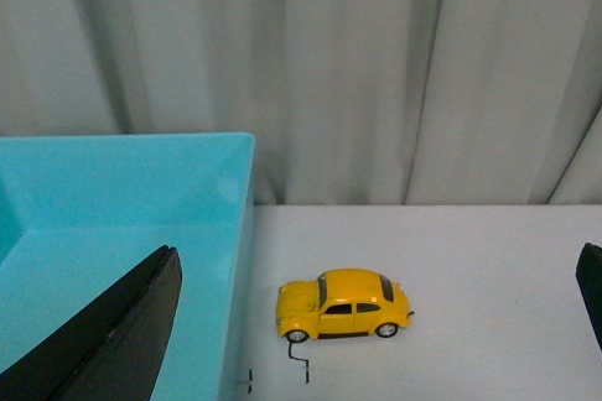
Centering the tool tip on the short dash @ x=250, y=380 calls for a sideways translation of 2.5 in to the left.
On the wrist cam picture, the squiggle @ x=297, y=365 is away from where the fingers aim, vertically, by 10.1 in down.
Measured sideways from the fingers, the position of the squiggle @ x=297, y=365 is 1.2 in to the left.
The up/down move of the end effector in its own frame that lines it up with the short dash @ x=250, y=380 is 10.1 in down.
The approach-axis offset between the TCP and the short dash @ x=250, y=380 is 5.8 in.
